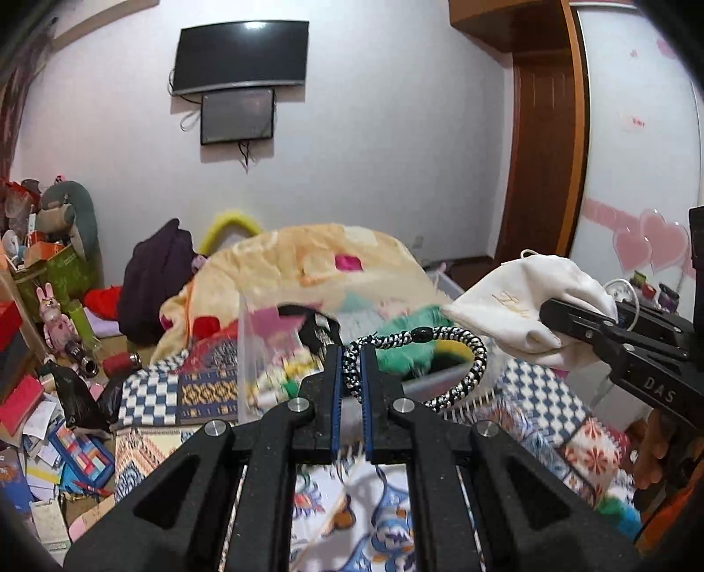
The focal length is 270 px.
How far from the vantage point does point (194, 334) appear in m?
0.540

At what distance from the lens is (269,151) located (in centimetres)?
132.5

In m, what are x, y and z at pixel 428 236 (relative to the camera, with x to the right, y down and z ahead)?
(0.586, -0.362, 2.004)

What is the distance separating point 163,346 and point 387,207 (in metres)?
1.579

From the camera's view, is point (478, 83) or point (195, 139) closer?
point (195, 139)

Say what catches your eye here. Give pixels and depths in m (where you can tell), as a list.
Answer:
- dark garment (154,282): 0.635 m
- pouch (519,304): 0.147 m
- clear plastic bin (264,352)
- patterned quilt (541,396): 0.247 m
- heaped peach blanket (317,260): 0.788 m

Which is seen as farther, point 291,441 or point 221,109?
point 221,109

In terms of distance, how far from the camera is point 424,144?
1.634m

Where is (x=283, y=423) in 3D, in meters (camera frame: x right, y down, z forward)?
(-0.020, 0.040, 0.068)

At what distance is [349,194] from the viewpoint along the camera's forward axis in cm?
161.9

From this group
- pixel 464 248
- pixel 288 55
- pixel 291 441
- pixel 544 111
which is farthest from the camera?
pixel 464 248

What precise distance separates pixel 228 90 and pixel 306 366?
1464mm

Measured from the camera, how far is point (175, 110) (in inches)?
39.22

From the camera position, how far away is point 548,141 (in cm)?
144.7

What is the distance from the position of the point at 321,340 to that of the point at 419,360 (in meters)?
0.084

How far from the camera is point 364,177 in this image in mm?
1602

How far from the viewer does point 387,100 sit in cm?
140.5

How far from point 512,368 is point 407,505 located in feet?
0.719
